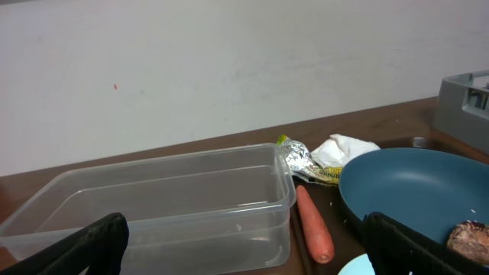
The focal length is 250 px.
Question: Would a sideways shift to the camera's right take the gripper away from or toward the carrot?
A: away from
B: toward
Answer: B

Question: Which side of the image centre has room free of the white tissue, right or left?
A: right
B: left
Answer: B

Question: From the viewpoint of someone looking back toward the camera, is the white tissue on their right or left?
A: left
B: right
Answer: A

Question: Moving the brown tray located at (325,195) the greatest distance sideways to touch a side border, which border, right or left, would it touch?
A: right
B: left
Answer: B

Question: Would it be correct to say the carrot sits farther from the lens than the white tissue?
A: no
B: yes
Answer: A

